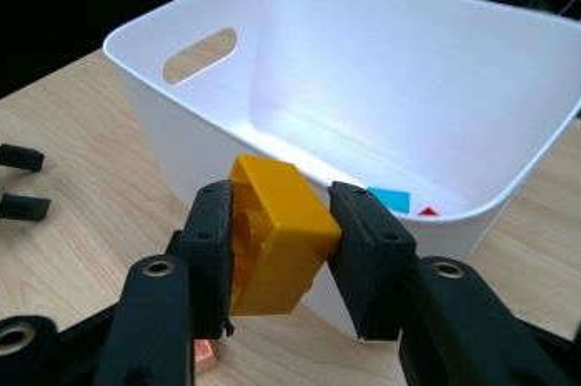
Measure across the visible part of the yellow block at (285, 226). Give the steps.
Actual span ≈ 4.8 cm
Edges: (285, 163), (286, 311)
Apparent span = sqrt((286 - 285)^2 + (311 - 163)^2) = 148 px
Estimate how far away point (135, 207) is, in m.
0.343
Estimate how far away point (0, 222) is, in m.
0.351
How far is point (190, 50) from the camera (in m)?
0.528
